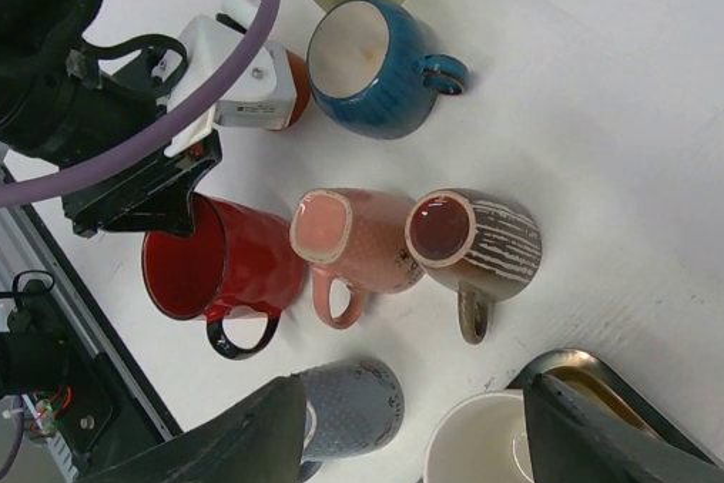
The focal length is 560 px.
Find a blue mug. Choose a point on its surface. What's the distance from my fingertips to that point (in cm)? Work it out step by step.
Where the fingertips would meet: pixel (414, 389), depth ≈ 14.9 cm
Blue mug: pixel (378, 81), depth ≈ 34.5 cm
Ahead = object depth - fingertip depth = 34.5 - 14.9 = 19.6 cm
Right of the fingertips ≈ -2.4 cm
Down from the fingertips ≈ -16.8 cm
Total distance = √(ahead² + right² + down²) = √(19.6² + (-2.4)² + (-16.8)²) = 25.9 cm
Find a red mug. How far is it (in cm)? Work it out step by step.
Position in the image: (238, 260)
Edges: (185, 320), (262, 212)
Size in the image = √((262 - 185)² + (320 - 212)²) = 133 px
Actual size ≈ 9.3 cm
Distance from the camera = focal length · actual size / size in the image = 560 · 9.3 / 133 = 39.2 cm
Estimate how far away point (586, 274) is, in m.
0.34
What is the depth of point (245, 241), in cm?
37.3
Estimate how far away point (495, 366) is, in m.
0.37
